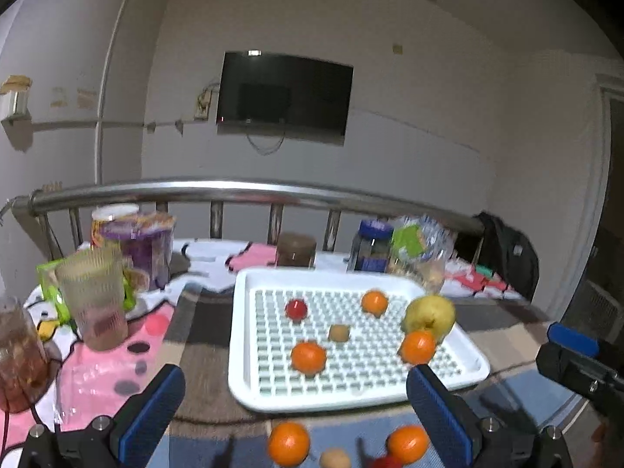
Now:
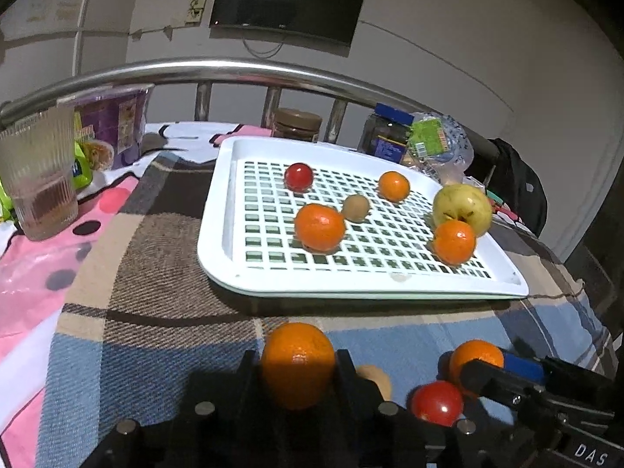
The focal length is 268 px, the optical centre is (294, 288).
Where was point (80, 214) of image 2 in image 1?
[130, 333]
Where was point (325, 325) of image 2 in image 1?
[312, 423]
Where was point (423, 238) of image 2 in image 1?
[396, 344]
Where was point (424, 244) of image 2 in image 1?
[396, 350]
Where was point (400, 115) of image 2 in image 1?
[381, 232]
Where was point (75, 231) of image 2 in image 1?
[130, 349]
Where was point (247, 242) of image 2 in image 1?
[260, 368]
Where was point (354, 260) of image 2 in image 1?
[336, 376]
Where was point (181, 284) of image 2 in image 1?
[217, 399]
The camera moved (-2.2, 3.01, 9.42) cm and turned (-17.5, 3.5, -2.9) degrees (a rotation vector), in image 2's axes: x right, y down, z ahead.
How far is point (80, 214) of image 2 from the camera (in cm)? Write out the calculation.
In image 1: (130, 333)
Lens distortion: too large to triangulate
Depth by eye ≈ 19.1 cm
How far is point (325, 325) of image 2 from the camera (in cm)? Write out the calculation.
In image 1: (312, 423)
Lens distortion: too large to triangulate
Depth by eye ≈ 16.5 cm
